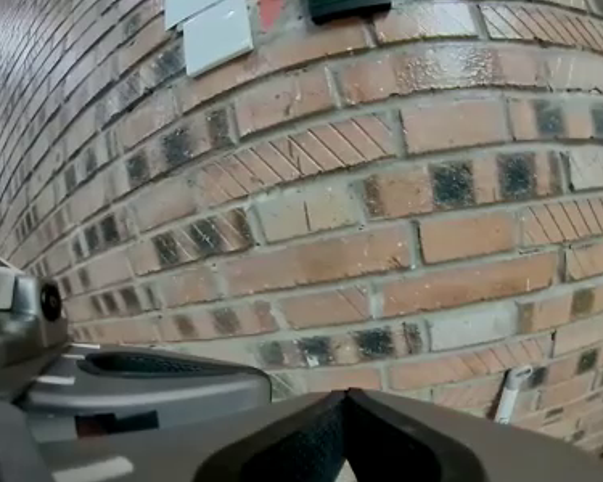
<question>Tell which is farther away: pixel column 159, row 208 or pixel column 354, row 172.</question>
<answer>pixel column 159, row 208</answer>
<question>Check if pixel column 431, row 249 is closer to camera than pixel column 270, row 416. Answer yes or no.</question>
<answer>no</answer>
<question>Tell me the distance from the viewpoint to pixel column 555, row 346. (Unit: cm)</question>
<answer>~20.6 centimeters</answer>
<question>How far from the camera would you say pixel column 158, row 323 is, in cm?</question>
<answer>~38.1 centimeters</answer>
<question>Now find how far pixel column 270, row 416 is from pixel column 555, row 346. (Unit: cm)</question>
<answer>~39.7 centimeters</answer>
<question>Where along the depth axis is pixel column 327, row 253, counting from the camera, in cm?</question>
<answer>~27.5 centimeters</answer>
